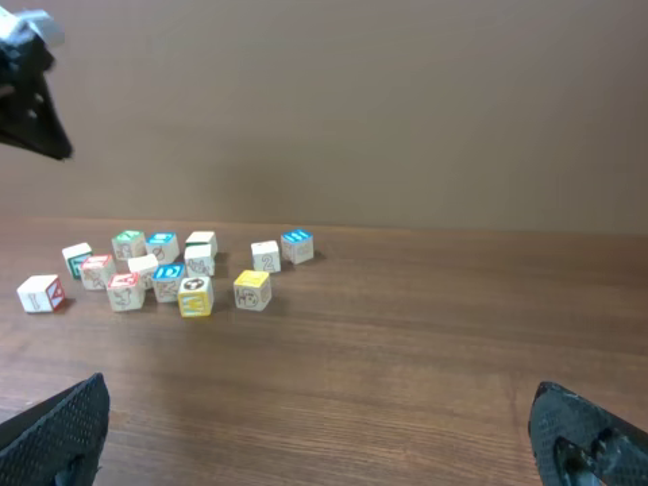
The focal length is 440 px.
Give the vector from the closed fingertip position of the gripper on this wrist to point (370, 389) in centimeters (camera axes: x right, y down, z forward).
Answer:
(3.8, 8.2, 25.3)

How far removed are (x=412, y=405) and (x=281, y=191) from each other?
0.39m

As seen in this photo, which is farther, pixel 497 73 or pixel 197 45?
pixel 197 45

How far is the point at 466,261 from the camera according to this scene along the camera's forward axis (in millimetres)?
530

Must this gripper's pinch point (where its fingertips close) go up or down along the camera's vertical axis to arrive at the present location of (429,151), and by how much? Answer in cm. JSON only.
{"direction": "up", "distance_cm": 15.5}

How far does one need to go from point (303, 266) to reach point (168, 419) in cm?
25.1

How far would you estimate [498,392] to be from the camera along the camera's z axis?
339 mm

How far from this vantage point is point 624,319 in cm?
41.4

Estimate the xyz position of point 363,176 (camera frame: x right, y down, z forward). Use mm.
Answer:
(55, -93, 611)

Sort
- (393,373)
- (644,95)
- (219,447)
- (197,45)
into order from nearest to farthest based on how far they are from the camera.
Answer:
(219,447), (393,373), (644,95), (197,45)

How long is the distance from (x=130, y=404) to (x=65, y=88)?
1.675ft

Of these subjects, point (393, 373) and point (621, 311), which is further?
point (621, 311)

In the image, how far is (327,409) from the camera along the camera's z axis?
1.085 ft

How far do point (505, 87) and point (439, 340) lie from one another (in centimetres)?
32.7

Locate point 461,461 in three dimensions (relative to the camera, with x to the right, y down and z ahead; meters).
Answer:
(0.090, 0.143, 0.287)

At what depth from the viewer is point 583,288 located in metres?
0.47

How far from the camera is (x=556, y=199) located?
1.882 feet

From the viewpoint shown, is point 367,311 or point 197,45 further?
point 197,45

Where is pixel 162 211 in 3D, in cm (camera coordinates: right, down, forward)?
(-25.9, -5.1, 69.9)

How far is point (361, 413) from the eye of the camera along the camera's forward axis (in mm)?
327

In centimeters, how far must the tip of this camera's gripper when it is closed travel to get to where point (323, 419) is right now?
24.7

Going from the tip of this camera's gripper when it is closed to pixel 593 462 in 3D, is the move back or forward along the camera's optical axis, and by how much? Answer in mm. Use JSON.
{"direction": "back", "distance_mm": 20}

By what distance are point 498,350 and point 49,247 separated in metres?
0.61

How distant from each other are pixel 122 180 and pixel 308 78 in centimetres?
34.1

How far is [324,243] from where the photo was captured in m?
0.59

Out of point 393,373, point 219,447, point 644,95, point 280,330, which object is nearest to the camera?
point 219,447

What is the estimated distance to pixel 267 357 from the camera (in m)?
0.39
